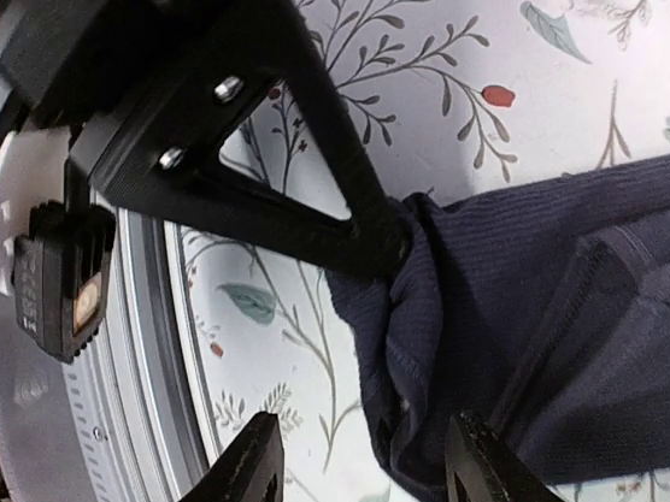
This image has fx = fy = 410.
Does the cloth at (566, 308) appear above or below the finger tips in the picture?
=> above
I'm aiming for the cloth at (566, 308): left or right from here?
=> right
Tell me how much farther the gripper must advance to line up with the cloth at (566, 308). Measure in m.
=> 0.03
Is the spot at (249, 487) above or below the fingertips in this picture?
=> below
